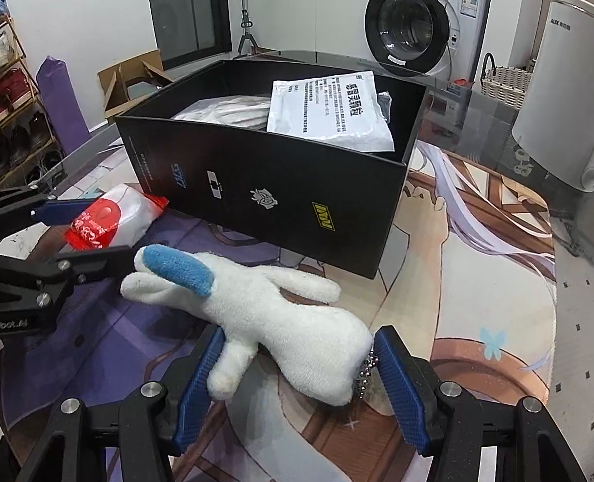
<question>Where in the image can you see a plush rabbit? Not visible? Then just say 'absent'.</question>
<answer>(286, 315)</answer>
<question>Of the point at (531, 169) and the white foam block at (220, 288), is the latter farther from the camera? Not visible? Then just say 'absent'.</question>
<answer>absent</answer>
